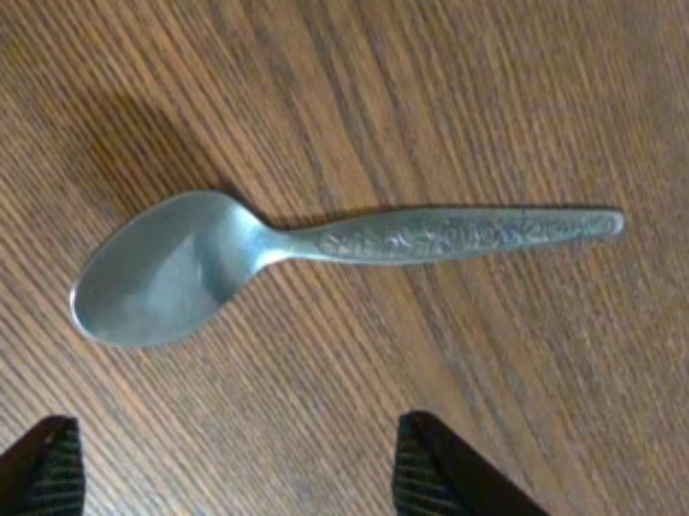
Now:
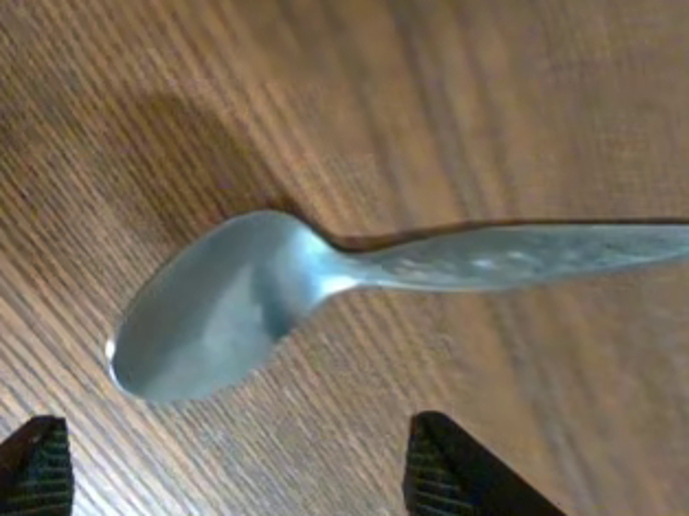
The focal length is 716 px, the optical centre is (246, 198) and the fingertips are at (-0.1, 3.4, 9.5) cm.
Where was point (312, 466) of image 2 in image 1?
[257, 420]
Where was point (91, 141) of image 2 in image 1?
[60, 133]
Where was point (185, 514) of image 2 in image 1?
[145, 459]
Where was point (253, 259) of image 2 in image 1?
[195, 232]
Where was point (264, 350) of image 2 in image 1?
[209, 312]
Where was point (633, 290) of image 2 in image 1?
[535, 267]
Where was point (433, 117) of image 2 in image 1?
[348, 115]
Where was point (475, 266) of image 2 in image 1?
[392, 243]
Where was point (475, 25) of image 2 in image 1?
[381, 39]
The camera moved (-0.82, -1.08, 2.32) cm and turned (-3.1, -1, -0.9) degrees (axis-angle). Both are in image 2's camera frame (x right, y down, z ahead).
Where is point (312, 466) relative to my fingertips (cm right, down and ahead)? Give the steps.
Match in image 1: (257, 420)
Lens distortion: small
Without the rotation = (257, 420) rotated by (3.1, 1, 0.9) degrees = (266, 379)
Disparity in y = 379 - 466 = -87 px
Pixels from centre = 379 - 198 = 181 px
Depth = (focal length · move down - pixels from centre · move ahead) / disparity = (716 · (-1.08) - 181 · 2.32) / (-87) = (-773.28 - 419.92) / (-87) = -1193.2 / (-87) = 13.7 cm
Right of the camera = (x - centre x) · depth / focal length = (312 - 246) · 13.7 / 716 = 1.3 cm
Down from the camera = (y - centre y) · depth / focal length = (466 - 198) · 13.7 / 716 = 5.1 cm
Offset = (right, down, depth) - fingertips = (1.3, 5.1, 13.7) - (-0.1, 3.4, 9.5) = (1.4, 1.7, 4.2) cm
If I closed now, would that point be between the fingertips? no
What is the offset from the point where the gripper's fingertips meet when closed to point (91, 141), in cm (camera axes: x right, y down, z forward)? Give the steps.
Match in image 1: (60, 133)
Lens distortion: small
Without the rotation = (60, 133) rotated by (3.1, 1, 0.9) degrees = (73, 91)
Disparity in y = 91 - 141 = -50 px
Pixels from centre = 91 - 198 = -107 px
Depth = (focal length · move down - pixels from centre · move ahead) / disparity = (716 · (-1.08) - (-107) · 2.32) / (-50) = (-773.28 - (-248.24)) / (-50) = -525.04 / (-50) = 10.5 cm
Right of the camera = (x - centre x) · depth / focal length = (91 - 246) · 10.5 / 716 = -2.3 cm
Down from the camera = (y - centre y) · depth / focal length = (141 - 198) · 10.5 / 716 = -0.8 cm
Offset = (right, down, depth) - fingertips = (-2.3, -0.8, 10.5) - (-0.1, 3.4, 9.5) = (-2.2, -4.2, 1.0) cm
If I closed now, would that point be between the fingertips? no
